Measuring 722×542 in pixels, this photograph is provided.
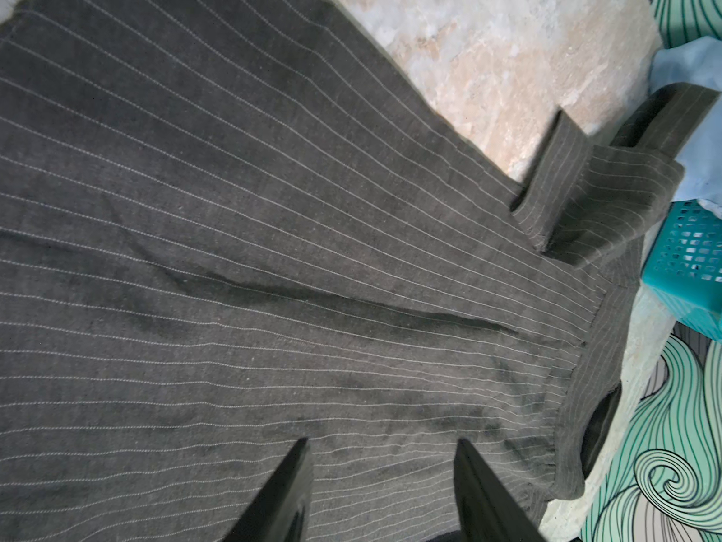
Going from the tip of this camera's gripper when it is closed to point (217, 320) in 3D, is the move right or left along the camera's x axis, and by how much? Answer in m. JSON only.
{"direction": "left", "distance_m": 0.083}

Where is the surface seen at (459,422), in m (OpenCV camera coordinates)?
(0.102, 0.146, 0.302)

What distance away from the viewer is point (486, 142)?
0.754ft

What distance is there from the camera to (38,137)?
0.412 ft

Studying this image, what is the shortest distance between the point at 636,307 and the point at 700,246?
125 millimetres

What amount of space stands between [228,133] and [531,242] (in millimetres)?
270

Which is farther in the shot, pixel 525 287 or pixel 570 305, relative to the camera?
pixel 570 305

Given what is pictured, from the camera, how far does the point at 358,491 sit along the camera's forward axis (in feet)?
0.84

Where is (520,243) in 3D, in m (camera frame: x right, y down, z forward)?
(0.152, -0.024, 0.279)

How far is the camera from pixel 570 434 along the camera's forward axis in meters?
0.46

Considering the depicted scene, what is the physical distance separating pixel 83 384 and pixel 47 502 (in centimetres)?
5.8

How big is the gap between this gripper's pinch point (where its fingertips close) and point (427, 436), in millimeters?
218

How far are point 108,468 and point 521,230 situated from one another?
32.8 cm

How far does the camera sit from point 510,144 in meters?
0.24

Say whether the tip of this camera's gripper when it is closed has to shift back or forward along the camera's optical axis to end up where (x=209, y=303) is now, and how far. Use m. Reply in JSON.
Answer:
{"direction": "forward", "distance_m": 0.074}

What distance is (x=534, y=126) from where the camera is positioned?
0.824 feet

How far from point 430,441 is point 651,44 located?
1.473 ft

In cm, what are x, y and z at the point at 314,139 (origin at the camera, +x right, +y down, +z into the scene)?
(-2.5, -6.7, 17.1)

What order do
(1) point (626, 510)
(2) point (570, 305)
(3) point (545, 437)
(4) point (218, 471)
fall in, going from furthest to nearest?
(1) point (626, 510) → (3) point (545, 437) → (2) point (570, 305) → (4) point (218, 471)

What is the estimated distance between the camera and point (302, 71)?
0.16m

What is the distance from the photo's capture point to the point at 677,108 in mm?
271

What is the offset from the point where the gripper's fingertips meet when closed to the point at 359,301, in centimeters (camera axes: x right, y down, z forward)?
(-0.6, -3.3, 11.7)

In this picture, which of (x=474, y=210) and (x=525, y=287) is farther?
(x=525, y=287)

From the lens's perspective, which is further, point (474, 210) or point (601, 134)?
point (601, 134)

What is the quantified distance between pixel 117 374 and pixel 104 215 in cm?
7.2

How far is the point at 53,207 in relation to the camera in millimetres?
132

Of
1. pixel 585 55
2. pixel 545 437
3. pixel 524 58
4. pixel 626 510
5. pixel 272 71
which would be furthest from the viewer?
pixel 626 510
